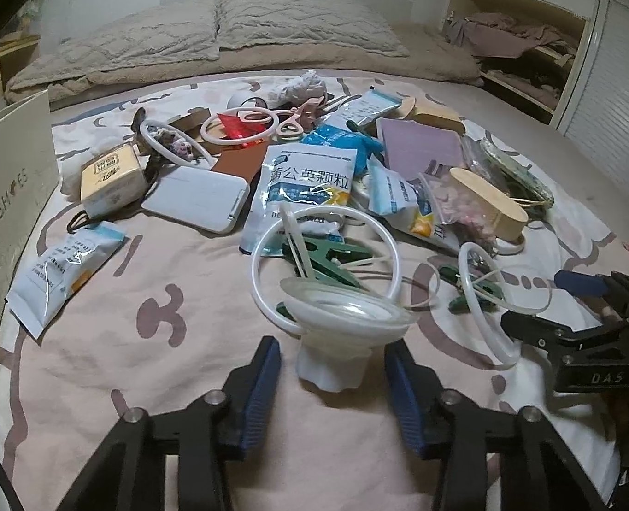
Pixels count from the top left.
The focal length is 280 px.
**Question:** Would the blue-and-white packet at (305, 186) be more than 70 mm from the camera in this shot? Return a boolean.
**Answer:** true

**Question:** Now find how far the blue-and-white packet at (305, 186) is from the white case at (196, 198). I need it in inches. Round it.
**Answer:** approx 3 in

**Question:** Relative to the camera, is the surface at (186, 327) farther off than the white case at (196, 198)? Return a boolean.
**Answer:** false

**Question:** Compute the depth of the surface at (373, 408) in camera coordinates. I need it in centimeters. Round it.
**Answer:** It's about 10 cm away.

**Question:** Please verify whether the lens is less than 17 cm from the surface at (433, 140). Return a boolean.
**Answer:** false

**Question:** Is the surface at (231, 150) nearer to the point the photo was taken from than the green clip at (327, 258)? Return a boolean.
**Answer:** false

